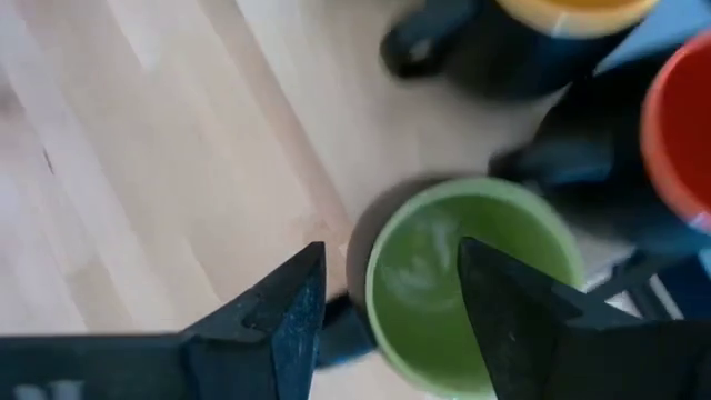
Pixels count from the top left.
Operator: Measure the sideways offset of the red-inside mug seen at (680, 123) from the jaws. Give it in centimeters. Roughly is fine.
Robot: right: 11 cm
Operator: Does pointing the jaws straight at the red-inside mug seen at (680, 123) require an upward or a downward shift in the gripper camera image?
Robot: up
Operator: Measured only along the gripper's pointing direction, how far away from the fingertips is the red-inside mug seen at (680, 123)? Give it in centimeters. Roughly is fine.
Robot: 4 cm
